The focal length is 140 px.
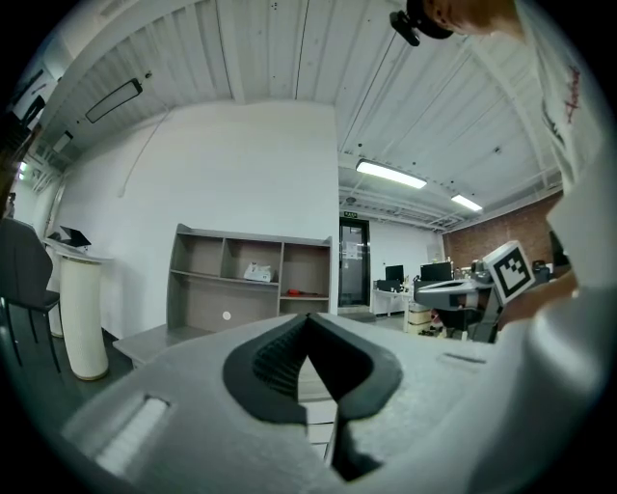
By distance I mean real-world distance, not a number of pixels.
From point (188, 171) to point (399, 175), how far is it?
2.324m

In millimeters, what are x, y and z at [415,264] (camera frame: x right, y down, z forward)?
(3330, 598, 3939)

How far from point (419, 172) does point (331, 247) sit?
8.669ft

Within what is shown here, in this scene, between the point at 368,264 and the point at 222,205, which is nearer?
the point at 222,205

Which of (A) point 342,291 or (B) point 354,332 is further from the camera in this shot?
(A) point 342,291

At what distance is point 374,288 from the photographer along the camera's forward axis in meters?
3.548

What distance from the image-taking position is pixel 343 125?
1498 millimetres

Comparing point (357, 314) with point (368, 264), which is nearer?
point (357, 314)

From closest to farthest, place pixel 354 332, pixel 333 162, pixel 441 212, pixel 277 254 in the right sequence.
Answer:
pixel 354 332
pixel 277 254
pixel 333 162
pixel 441 212

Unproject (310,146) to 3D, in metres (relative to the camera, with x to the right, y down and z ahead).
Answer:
(0.013, -0.799, 1.034)

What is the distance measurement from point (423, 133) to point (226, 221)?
8.211 feet

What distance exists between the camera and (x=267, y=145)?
0.977m

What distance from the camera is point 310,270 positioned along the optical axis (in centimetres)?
85.0

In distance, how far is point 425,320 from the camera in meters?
2.156

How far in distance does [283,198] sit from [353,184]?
2.277 m

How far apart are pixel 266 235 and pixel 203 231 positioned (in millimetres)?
402

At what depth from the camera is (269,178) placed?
3.028ft

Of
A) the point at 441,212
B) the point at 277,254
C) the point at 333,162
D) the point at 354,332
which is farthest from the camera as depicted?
the point at 441,212

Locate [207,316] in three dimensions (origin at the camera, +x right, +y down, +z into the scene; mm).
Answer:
(-594, 418, 702)

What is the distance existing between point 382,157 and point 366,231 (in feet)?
7.286

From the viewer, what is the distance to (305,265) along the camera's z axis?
2.791 ft

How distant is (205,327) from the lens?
68.6cm

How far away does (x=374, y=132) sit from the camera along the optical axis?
1.532 m
